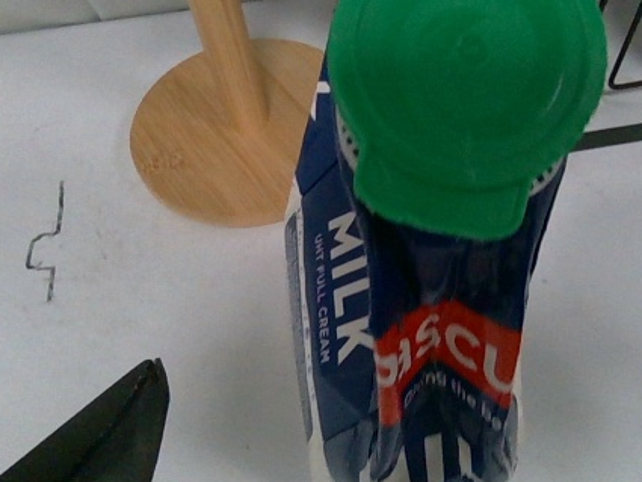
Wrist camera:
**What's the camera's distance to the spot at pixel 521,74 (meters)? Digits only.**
0.057

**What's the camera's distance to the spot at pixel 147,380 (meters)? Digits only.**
0.092

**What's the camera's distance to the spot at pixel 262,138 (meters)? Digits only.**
0.309

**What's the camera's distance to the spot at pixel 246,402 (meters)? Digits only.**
0.251

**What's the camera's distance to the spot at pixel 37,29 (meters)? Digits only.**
0.389

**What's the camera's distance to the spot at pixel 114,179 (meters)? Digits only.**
0.323

